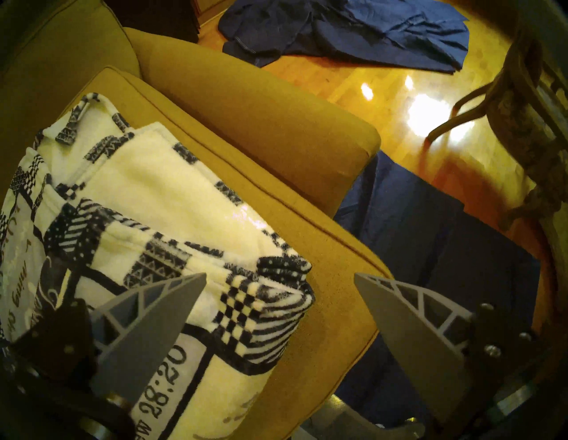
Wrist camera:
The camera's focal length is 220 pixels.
How far from the armrest near (277, 128) is the surface at (278, 205) in inches?
5.8 inches
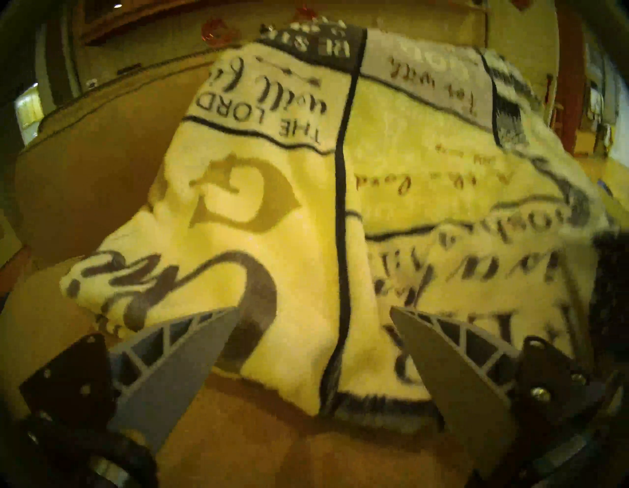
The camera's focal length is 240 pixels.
How far from the surface at (485, 36) is the surface at (251, 440) in inches?
123.4 inches
